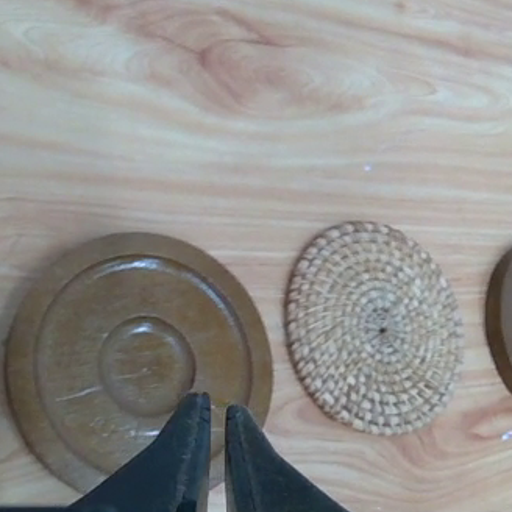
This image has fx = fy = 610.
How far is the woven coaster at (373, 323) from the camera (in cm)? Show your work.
Physical span ≈ 10.5 cm
Edges: (373, 224), (373, 433)
Span in the image = 433 - 224 = 209 px
Distance from the camera = focal length * physical span / span in the image = 610 * 10.5 / 209 = 30.6 cm
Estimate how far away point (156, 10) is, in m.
0.284
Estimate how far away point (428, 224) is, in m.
0.333
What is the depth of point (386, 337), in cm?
30.0
